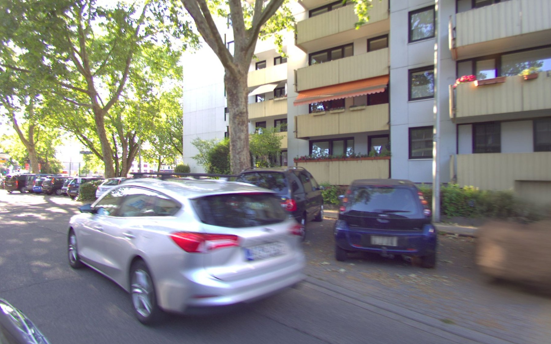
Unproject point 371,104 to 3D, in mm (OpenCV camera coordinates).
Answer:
(4978, -3375, 15897)

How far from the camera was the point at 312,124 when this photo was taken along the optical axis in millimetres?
17644

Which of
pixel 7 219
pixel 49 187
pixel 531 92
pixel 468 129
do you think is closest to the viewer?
pixel 7 219

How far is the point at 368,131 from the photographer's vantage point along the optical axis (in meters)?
17.7

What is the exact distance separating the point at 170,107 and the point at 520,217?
1929 inches

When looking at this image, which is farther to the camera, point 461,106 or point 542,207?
point 461,106

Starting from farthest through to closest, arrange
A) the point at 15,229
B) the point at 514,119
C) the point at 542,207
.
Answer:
the point at 514,119, the point at 15,229, the point at 542,207

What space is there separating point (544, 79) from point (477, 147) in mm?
3371

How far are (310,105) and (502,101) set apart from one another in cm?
1036

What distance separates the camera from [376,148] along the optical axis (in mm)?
15699

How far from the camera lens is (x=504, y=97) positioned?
37.9ft

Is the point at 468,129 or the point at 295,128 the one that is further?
the point at 295,128

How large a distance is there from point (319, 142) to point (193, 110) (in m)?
22.6

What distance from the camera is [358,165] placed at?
16259 millimetres

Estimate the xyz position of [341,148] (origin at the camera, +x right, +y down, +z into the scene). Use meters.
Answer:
(4.06, -1.41, 18.86)

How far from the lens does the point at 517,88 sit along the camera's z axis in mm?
11330

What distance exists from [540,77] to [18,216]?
63.8ft

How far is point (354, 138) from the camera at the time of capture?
18083 mm

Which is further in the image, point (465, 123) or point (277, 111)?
point (277, 111)

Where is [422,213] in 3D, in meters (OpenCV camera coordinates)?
(2.35, 0.64, 4.98)

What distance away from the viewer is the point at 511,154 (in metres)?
11.4

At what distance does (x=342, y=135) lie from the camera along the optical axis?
18.6 meters

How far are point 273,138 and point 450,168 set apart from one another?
33.8 feet
